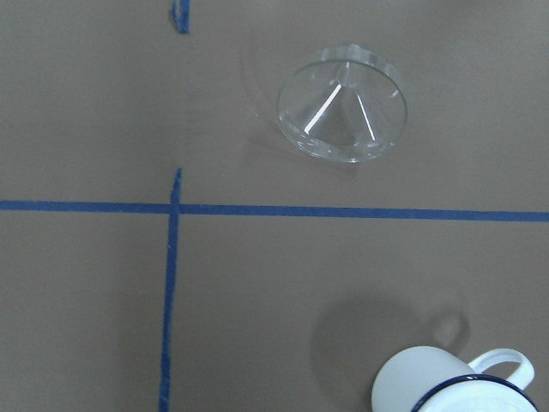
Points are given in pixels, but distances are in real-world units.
From the spot at pixel (117, 389) to the spot at pixel (394, 366) it is 25.8 cm.
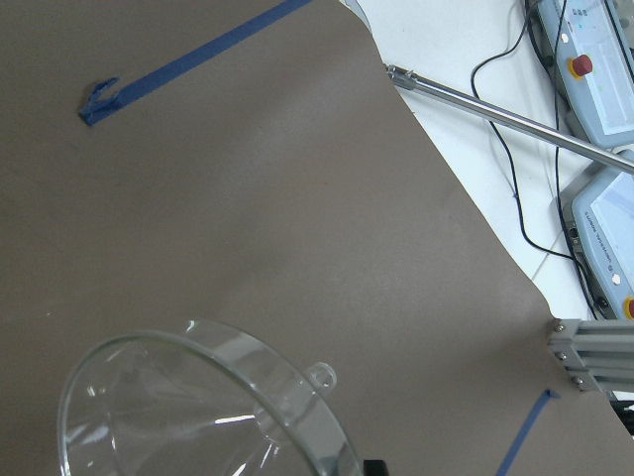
From the spot at pixel (169, 34) to the spot at pixel (374, 60) it is 16.6 cm.
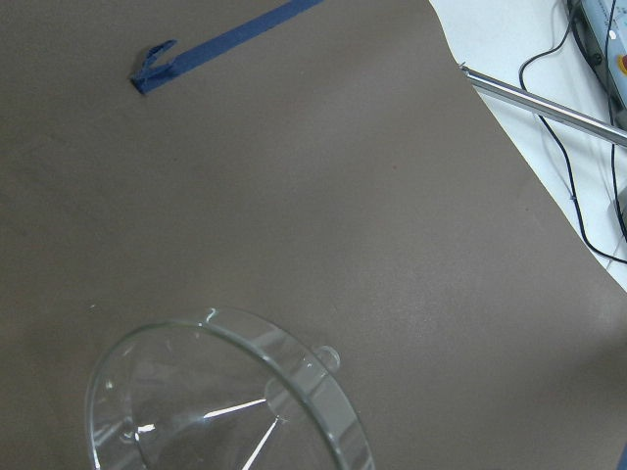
From the spot at pixel (481, 202) to the spot at pixel (99, 352) it is 26.1 cm.
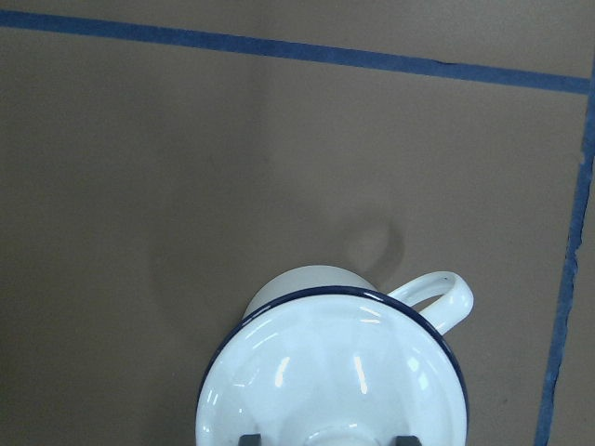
From the spot at pixel (178, 173) to the spot at pixel (250, 250) it is 6.4 cm.
